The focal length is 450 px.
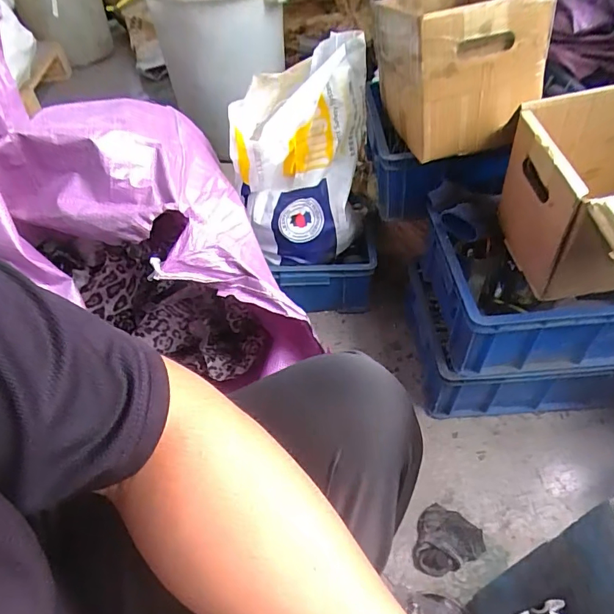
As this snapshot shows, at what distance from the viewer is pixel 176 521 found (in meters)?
0.242

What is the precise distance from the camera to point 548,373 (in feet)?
2.501

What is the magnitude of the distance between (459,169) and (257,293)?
42.1 cm

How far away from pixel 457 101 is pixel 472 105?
0.083ft

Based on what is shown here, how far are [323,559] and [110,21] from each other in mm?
2387

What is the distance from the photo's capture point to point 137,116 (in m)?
0.671

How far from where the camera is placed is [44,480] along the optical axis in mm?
222

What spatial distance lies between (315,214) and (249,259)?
0.210 meters

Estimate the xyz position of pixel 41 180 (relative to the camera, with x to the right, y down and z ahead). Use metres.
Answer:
(-0.345, -0.164, 0.589)

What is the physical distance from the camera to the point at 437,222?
77.4cm

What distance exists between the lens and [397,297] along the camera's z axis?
104.4 cm

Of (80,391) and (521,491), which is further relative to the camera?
(521,491)

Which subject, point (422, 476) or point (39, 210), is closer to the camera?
point (39, 210)

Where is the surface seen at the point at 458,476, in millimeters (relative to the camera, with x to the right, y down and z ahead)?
(258, 290, 775)

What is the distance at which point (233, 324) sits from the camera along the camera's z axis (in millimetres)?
779

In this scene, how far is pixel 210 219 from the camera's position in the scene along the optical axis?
672 millimetres

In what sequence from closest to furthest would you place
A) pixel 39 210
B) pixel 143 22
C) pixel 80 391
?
pixel 80 391 → pixel 39 210 → pixel 143 22

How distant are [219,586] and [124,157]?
20.58 inches

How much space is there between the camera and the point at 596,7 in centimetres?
85.3

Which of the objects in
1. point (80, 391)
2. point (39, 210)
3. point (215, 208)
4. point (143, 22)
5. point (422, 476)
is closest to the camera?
point (80, 391)

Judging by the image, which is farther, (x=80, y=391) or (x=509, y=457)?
(x=509, y=457)

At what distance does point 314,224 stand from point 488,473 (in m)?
0.544

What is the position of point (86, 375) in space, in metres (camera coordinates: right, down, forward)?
(-0.113, 0.035, 0.234)
